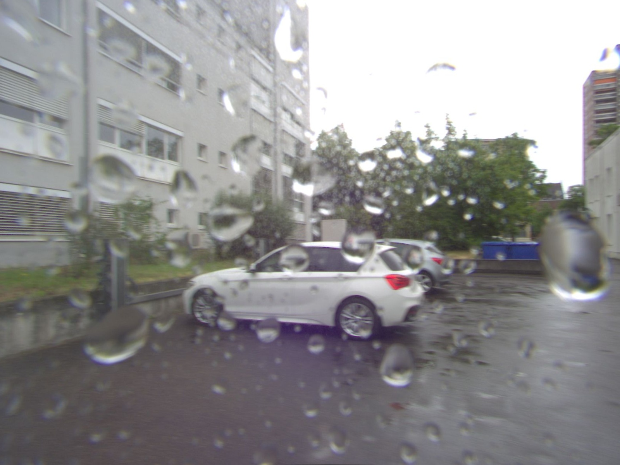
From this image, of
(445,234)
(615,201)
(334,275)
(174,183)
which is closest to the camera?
(334,275)

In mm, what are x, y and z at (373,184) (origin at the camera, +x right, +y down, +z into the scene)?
(7221, -5208, 42537)

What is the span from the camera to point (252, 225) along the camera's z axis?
43.6 ft

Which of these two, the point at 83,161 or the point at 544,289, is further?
the point at 83,161

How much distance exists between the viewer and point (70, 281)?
23.2ft

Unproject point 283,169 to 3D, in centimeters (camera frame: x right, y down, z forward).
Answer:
(-180, -418, 2654)

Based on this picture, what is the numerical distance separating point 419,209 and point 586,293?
44.8 ft

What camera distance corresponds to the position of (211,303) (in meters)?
6.64

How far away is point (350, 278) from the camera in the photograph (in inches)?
224

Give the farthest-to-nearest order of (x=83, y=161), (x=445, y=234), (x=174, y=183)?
(x=445, y=234)
(x=174, y=183)
(x=83, y=161)

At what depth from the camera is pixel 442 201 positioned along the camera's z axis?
2271cm

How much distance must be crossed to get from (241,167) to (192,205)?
517 cm

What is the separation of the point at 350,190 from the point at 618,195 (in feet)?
74.4

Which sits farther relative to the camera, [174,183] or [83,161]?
[174,183]

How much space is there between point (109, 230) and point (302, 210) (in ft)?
75.5

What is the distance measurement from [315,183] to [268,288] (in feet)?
110

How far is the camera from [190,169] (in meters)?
17.0

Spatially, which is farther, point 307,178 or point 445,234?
point 307,178

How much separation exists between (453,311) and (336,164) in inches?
1341

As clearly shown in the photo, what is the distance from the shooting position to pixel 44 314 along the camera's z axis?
5.41 metres

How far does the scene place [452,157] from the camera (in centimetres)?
2326

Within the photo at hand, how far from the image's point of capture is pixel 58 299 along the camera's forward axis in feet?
18.4

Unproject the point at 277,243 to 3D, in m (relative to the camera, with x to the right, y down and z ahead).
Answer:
(-1.19, 0.41, 14.09)
